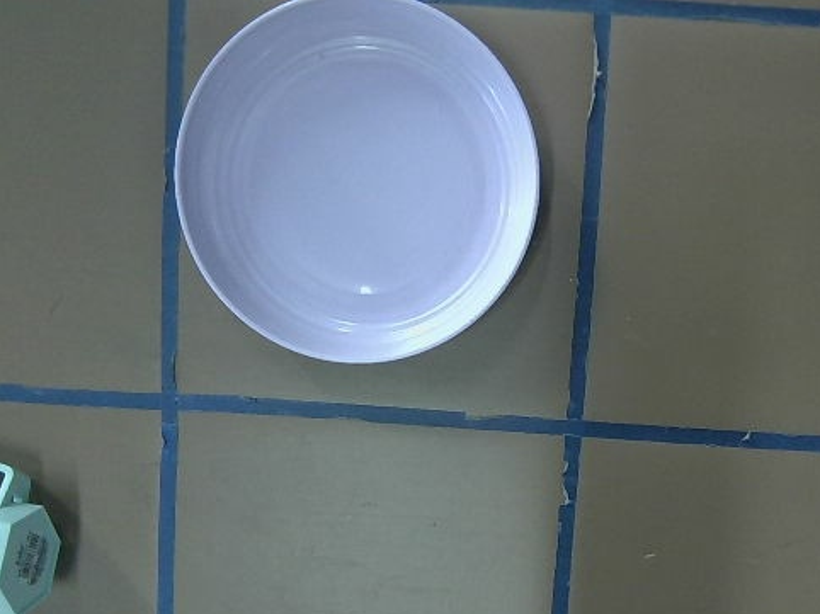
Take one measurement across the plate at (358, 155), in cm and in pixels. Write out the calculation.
Actual size ≈ 20.0 cm
Edge pixels: (176, 180), (538, 180)
Apparent size = 538 - 176 = 362 px
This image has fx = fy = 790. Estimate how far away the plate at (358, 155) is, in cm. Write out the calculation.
Distance = focal length × actual size / apparent size = 790 × 20.0 / 362 = 43.6 cm
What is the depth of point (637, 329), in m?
0.46
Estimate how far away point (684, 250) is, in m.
0.46
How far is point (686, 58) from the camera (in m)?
0.44
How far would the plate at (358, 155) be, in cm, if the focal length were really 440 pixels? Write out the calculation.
Distance = focal length × actual size / apparent size = 440 × 20.0 / 362 = 24.3 cm
